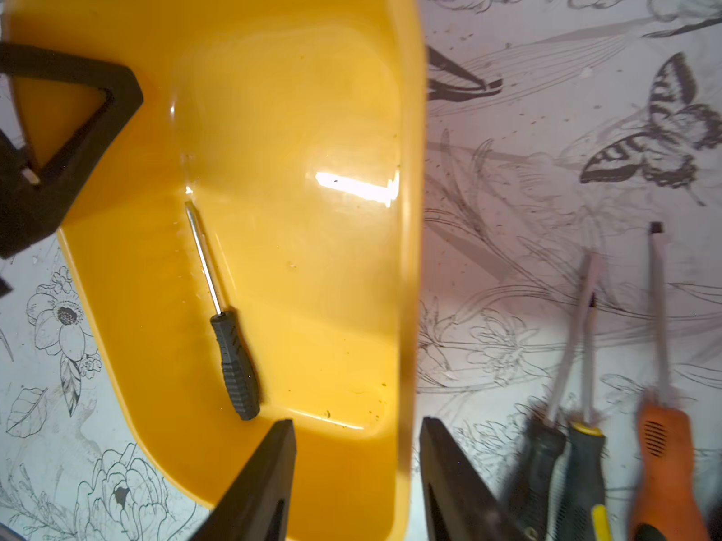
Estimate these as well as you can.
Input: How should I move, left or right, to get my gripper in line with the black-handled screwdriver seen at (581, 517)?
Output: For the black-handled screwdriver seen at (581, 517), it's right.
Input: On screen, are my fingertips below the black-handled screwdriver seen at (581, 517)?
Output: No.
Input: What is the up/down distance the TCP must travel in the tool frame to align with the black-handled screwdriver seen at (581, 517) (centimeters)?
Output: Go 10.1 cm down.
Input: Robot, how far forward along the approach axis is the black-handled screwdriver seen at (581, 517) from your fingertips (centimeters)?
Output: The black-handled screwdriver seen at (581, 517): 3.0 cm.
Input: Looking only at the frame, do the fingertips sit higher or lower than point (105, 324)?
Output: The fingertips are lower in the frame.
